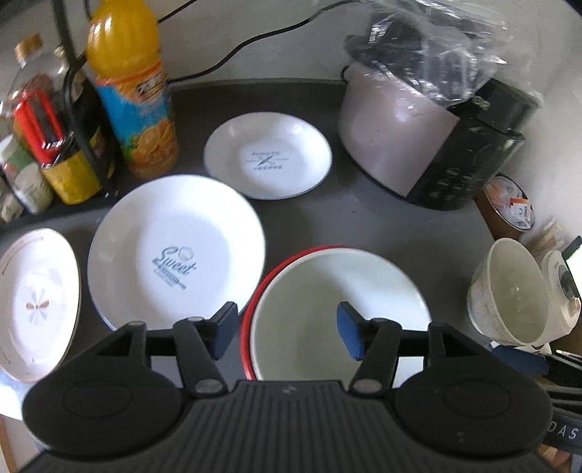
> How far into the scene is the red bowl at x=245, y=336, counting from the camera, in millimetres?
190 mm
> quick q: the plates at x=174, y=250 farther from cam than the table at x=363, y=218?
no
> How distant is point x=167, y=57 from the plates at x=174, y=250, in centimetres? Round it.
32 cm
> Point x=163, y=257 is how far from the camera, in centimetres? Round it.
29 cm
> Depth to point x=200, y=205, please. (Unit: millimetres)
311 mm
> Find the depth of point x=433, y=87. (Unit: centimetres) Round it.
19 cm
